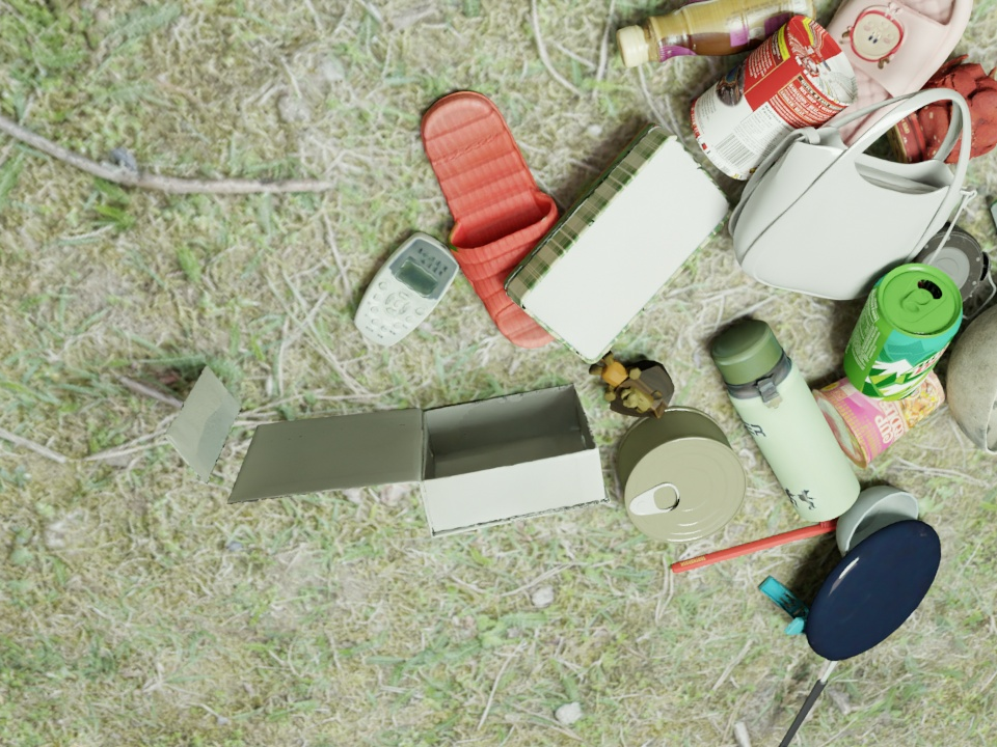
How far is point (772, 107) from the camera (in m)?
0.771
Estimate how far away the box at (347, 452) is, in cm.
88.5
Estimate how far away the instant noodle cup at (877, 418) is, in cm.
99.5
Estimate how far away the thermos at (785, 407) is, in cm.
98.7
